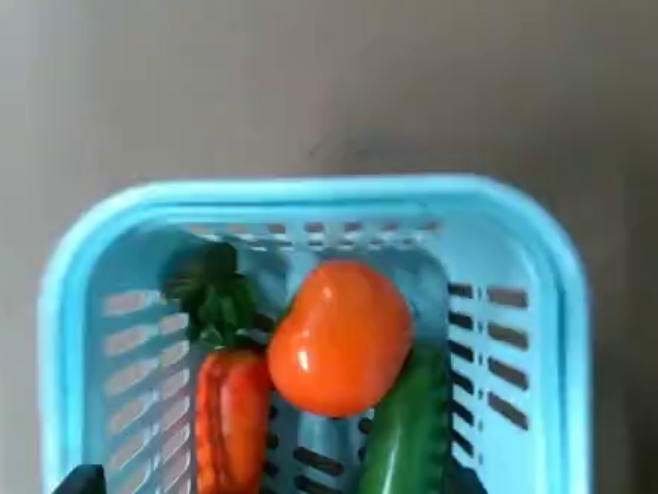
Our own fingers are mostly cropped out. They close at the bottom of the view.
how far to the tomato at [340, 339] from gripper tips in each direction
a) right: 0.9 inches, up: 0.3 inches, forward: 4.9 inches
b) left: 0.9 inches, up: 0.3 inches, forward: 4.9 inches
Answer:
a) right: 0.9 inches, up: 0.3 inches, forward: 4.9 inches
